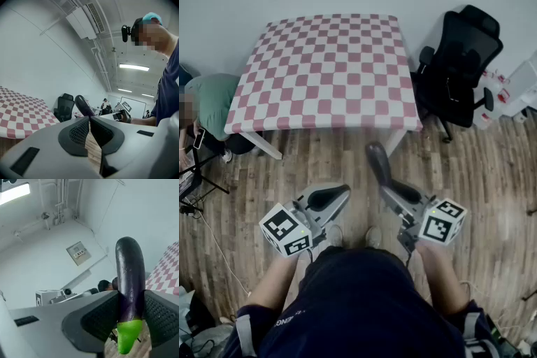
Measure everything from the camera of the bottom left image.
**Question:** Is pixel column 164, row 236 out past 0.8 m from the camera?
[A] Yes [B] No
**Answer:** [A]

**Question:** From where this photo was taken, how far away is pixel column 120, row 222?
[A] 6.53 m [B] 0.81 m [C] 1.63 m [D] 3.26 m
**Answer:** [C]

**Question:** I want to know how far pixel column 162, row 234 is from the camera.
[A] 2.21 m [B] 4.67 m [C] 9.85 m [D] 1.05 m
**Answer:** [D]

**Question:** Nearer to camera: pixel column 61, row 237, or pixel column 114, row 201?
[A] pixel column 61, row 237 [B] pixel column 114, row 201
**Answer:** [B]

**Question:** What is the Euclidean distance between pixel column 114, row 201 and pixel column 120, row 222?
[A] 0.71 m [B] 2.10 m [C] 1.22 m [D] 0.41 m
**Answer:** [D]

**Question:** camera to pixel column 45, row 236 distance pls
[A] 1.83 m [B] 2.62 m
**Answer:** [B]

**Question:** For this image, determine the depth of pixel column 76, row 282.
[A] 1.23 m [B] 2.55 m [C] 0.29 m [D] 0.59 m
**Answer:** [B]

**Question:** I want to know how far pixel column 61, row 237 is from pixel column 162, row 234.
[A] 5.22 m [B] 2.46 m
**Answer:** [B]

